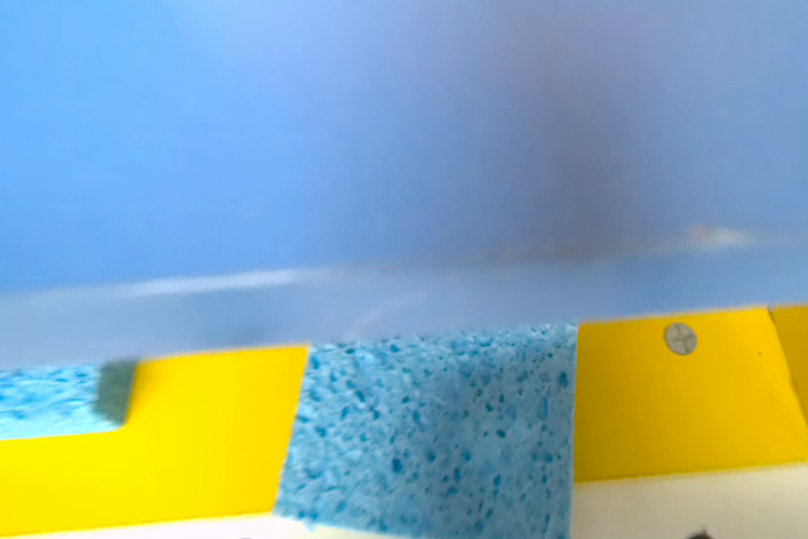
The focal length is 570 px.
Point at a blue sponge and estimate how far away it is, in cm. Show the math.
Pixel: (428, 449)
Endpoints: (294, 429), (572, 444)
Apparent size = √((572 − 294)² + (444 − 429)²) = 278 px
Physical size ≈ 7.4 cm
Distance = focal length × physical size / apparent size = 570 × 7.4 / 278 = 15.2 cm
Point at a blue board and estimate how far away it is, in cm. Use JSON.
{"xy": [49, 125], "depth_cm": 4.4}
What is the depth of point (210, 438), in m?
0.16
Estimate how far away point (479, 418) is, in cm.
15.3
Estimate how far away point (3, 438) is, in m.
0.16
